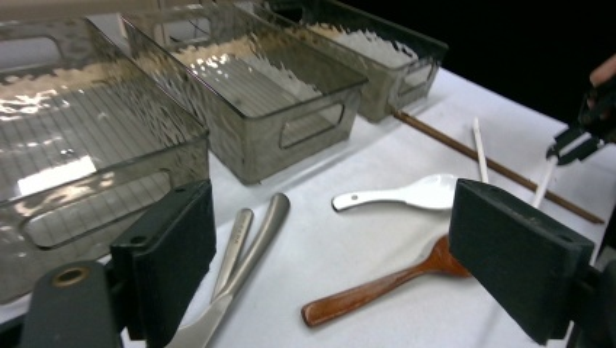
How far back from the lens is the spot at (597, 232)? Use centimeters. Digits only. 32.1
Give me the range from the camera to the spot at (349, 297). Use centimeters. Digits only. 22.6
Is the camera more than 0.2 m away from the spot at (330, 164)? Yes.
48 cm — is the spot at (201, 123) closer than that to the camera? Yes.
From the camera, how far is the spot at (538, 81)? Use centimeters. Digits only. 74.4
